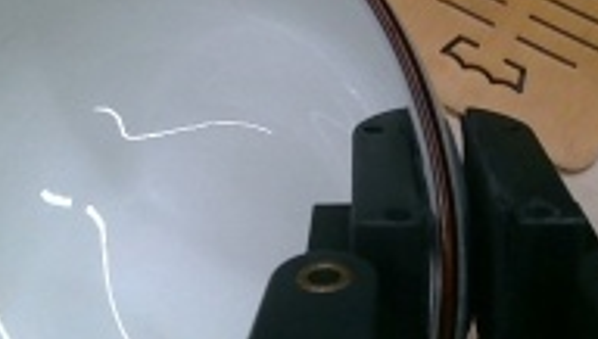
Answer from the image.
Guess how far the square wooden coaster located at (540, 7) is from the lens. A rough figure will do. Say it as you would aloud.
thirty-four centimetres

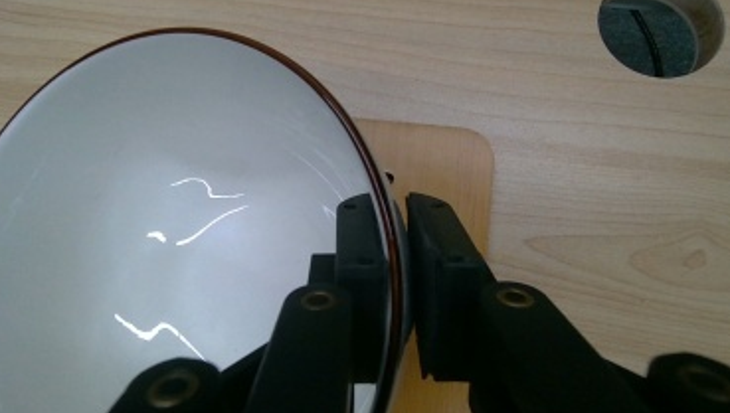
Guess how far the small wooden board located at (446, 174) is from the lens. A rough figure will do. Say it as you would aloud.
seventeen centimetres

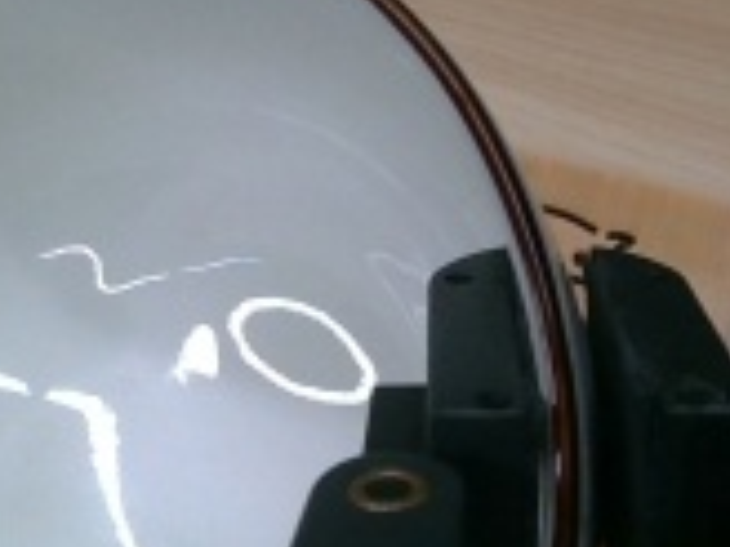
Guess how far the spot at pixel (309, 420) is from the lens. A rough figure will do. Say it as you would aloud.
seventeen centimetres

